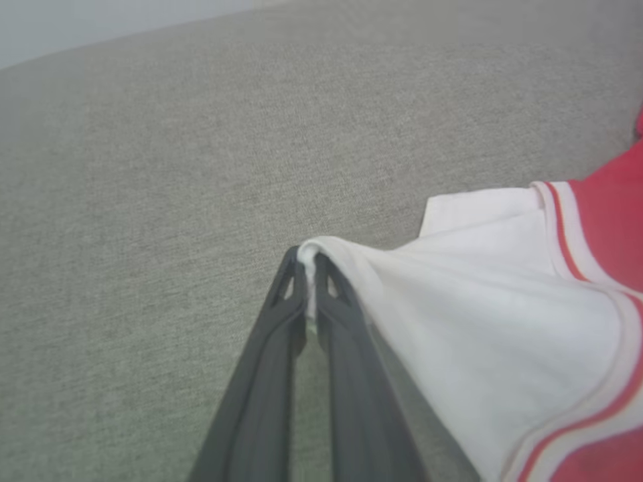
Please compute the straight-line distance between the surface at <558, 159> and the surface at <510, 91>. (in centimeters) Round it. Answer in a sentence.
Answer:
The surface at <558, 159> and the surface at <510, 91> sit about 6 cm from each other.
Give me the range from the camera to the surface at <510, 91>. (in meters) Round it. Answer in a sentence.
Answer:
The surface at <510, 91> has a depth from the camera of 0.20 m.
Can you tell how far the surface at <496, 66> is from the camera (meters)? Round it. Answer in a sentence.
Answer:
The z-distance from the camera to the surface at <496, 66> is 0.22 m.
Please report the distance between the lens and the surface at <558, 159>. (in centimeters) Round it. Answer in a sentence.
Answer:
From the viewpoint of this photo, the surface at <558, 159> is 17 cm away.
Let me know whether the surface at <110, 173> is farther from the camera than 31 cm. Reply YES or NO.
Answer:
NO.
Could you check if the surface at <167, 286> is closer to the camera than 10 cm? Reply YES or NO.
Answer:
NO.
